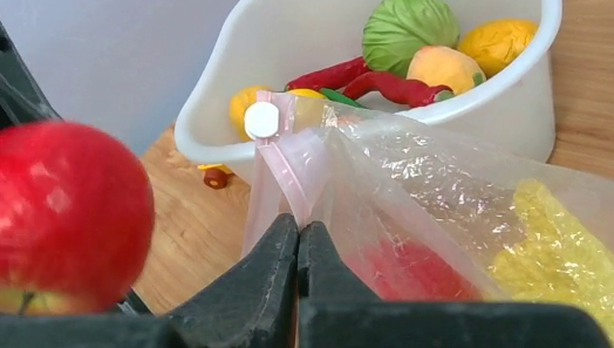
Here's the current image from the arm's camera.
the point at (x=326, y=225) further than 30 centimetres from cam
(Y/N)
N
Work out how much farther the point at (x=587, y=80) lies from the camera than the point at (x=113, y=206) does. Give it in centimetres. Number only.
27.6
quick check: the point at (x=166, y=184) or the point at (x=346, y=20) closer to cam?
point at (x=346, y=20)
Find the depth of the point at (x=185, y=75). Give it in centimetres. Number only.
84.9
